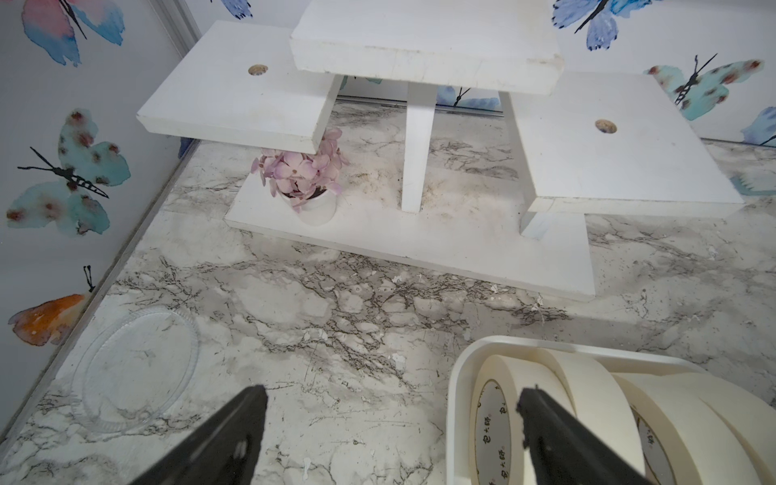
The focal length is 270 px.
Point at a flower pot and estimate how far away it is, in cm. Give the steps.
Position in the image: (316, 213)
Edges: (300, 219), (336, 200)
Size in pixels = √((336 − 300)² + (219 − 200)²) = 41 px
Real size ≈ 4.9 cm
Depth = focal length × real size / size in pixels = 270 × 4.9 / 41 = 32.3 cm
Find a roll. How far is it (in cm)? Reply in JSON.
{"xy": [693, 441], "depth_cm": 16.8}
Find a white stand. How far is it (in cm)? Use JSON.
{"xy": [421, 93], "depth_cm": 22.8}
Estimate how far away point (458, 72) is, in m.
0.15
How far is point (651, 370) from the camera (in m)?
0.24
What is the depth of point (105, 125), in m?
0.37
